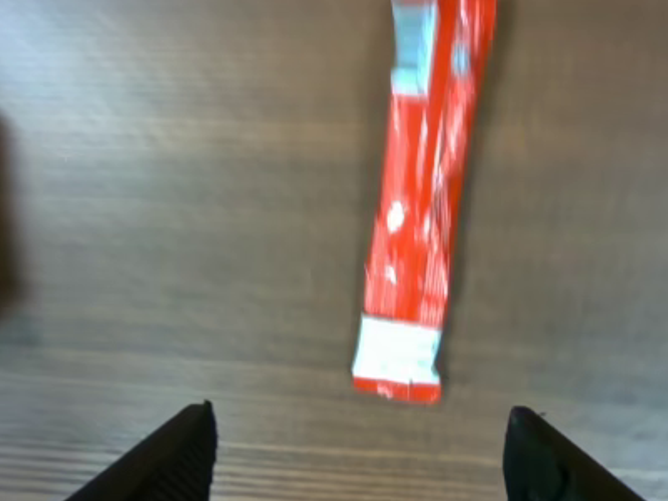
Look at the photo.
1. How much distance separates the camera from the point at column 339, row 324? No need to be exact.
The depth of the point at column 339, row 324 is 21 centimeters.
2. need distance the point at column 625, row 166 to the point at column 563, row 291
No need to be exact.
The Euclidean distance from the point at column 625, row 166 to the point at column 563, row 291 measures 5 centimeters.
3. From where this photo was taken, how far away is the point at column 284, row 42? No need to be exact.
The z-distance from the camera to the point at column 284, row 42 is 19 centimeters.
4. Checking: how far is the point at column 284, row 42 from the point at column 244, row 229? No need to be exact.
distance from the point at column 284, row 42 to the point at column 244, row 229 is roughly 7 centimeters
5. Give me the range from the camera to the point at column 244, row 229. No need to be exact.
Looking through the camera, the point at column 244, row 229 is about 21 centimeters away.
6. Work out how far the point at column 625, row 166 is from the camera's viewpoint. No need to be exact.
The camera depth at the point at column 625, row 166 is 19 centimeters.
